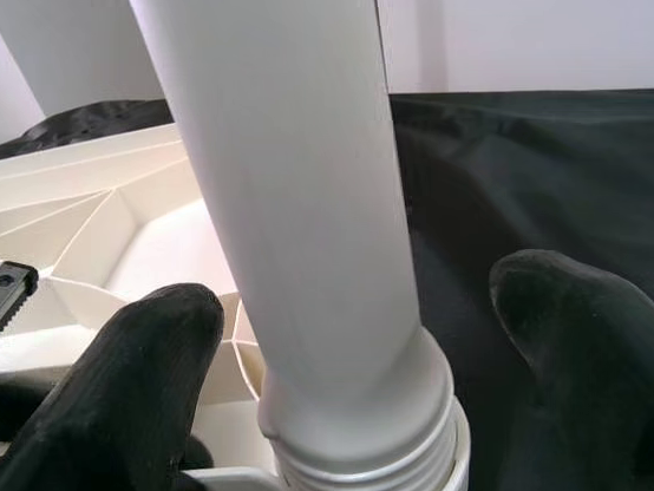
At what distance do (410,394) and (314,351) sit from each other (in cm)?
2.5

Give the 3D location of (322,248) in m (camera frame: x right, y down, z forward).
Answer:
(-0.001, 0.000, 0.082)

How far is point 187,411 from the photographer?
0.08 metres

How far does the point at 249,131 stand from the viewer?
0.07 metres

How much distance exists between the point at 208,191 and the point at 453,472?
0.302 feet

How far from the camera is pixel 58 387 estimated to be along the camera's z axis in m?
0.06

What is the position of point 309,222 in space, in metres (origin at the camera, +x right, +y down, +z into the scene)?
(-0.003, -0.004, 0.078)

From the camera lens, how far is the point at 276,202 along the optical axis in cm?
7.6

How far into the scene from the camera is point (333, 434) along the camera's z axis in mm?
100

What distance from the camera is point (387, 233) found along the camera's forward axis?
8.8cm

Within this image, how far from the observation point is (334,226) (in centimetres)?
8.1

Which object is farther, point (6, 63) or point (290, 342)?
point (6, 63)

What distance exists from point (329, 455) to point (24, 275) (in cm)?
11.3

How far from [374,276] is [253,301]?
2.4 centimetres

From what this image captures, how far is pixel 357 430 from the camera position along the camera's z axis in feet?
0.33

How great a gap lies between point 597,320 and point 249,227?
56 mm

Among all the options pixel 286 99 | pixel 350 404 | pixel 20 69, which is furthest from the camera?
pixel 20 69

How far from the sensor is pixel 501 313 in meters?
0.10

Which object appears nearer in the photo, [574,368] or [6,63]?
[574,368]

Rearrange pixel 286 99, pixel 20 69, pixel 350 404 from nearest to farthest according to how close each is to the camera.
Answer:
pixel 286 99, pixel 350 404, pixel 20 69

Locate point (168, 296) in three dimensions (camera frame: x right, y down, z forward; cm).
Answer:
(-2.8, 0.9, 8.3)

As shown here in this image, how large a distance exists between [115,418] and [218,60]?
50 mm
